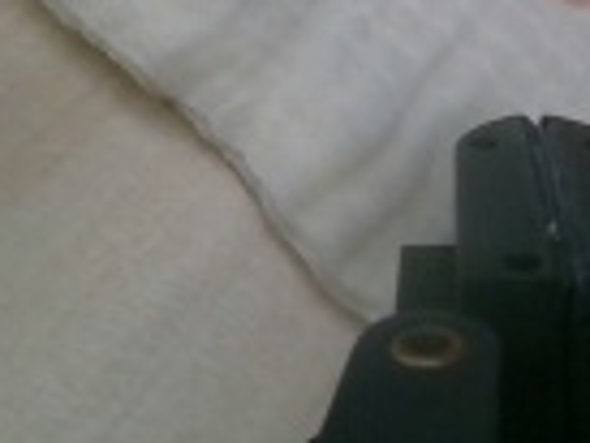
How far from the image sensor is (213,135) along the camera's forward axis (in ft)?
0.384

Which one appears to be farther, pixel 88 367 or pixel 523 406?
pixel 88 367

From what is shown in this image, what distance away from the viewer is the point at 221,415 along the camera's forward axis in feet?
0.350

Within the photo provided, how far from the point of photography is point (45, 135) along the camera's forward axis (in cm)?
11.6

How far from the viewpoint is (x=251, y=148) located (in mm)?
116

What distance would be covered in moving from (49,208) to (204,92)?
0.023 m

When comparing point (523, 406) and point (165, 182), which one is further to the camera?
point (165, 182)

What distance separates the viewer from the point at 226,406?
0.107m

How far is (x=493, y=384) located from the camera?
6.6 cm

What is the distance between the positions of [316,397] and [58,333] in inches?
1.15

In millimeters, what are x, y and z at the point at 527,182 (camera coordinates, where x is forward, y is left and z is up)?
(88, -22, 4)

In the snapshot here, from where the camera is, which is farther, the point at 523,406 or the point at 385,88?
the point at 385,88

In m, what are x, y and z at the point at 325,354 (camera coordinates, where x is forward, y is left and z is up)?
(0.109, -0.004, -0.015)

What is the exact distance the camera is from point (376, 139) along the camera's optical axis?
117 mm

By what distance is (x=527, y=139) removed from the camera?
95 mm

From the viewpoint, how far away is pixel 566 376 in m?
0.076

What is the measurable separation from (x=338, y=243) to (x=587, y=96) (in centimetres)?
3.9

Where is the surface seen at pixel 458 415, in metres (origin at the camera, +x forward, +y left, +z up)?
(0.064, -0.011, -0.013)

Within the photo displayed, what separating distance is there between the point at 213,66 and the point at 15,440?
0.048 m
